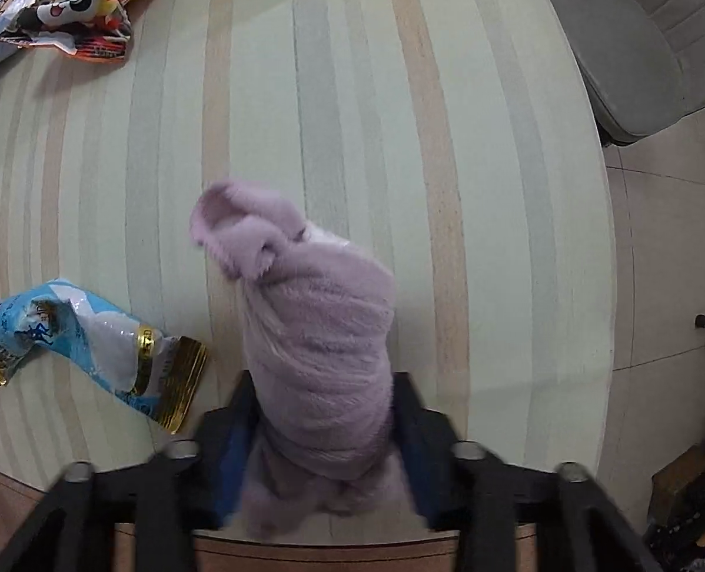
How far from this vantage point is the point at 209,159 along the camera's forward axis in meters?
0.126

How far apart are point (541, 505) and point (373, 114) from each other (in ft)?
0.439

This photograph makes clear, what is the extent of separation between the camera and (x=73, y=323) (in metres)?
0.119

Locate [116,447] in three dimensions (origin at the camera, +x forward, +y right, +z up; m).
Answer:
(0.128, -0.108, -0.075)

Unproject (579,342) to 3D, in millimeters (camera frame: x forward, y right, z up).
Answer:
(124, 92, -22)

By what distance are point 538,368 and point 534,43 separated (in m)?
0.141

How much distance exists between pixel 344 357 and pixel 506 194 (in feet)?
0.283

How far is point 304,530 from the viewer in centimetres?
12.9

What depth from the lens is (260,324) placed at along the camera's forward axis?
0.086m

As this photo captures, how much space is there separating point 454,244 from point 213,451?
10.0cm

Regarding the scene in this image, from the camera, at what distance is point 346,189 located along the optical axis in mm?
126

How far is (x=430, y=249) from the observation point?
125 millimetres

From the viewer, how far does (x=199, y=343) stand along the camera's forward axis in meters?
0.126

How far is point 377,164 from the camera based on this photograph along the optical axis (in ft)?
0.411

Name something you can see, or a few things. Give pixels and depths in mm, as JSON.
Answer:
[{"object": "table", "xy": [474, 136], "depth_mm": 122}, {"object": "purple cloth roll", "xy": [320, 335], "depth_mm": 85}]
